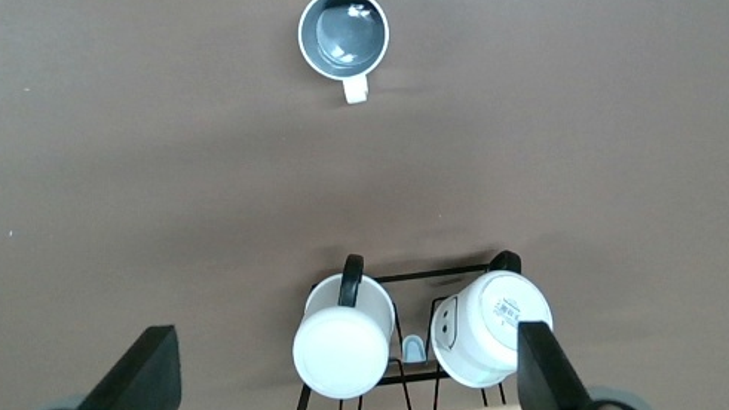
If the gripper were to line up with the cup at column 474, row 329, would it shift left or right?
right
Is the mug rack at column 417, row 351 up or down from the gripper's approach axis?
down
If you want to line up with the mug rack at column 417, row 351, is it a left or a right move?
right
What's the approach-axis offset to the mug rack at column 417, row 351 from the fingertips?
36.1 cm
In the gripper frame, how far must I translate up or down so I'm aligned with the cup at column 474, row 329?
16.4 cm down
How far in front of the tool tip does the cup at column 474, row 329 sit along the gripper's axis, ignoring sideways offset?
33.3 cm
